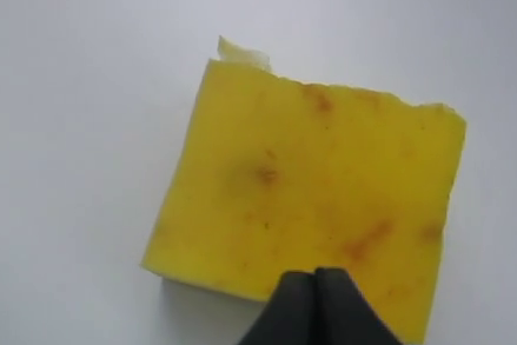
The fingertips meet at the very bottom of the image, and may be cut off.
does the gripper's pointing line pass within 4 cm of the sponge at 310,201
True or false?
Answer:
true
